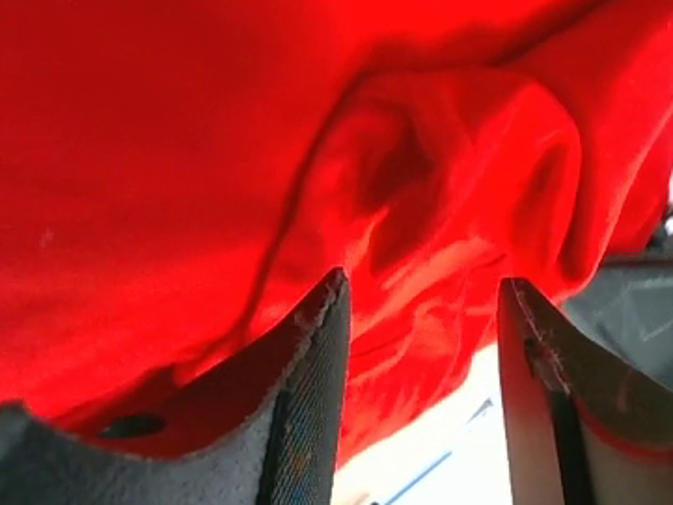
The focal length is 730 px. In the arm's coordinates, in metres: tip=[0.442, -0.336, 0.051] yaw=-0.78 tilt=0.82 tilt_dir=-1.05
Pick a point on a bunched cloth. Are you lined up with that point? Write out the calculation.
Bunched cloth: at (461, 136)
Where the gripper would land if lowered vertically: (353, 218)
Gap right in the image ~ 0.020 m
Gap up in the image ~ 0.023 m
Image right, in the arm's axes = (cos(yaw), sin(yaw)) = (cos(-0.78), sin(-0.78)) = (0.711, -0.703)
Image up, in the arm's axes = (-sin(yaw), cos(yaw)) = (0.703, 0.711)
Move = gap right * image right + gap up * image up = 0.020 * (0.711, -0.703) + 0.023 * (0.703, 0.711) = (0.030, 0.002) m
Goal = tip + move = (0.442, -0.336) + (0.030, 0.002) = (0.472, -0.334) m
Length of the move = sqrt(0.030**2 + 0.002**2) = 0.030 m
Lined up (within 0.02 m)? 0.030 >= 0.02, so no
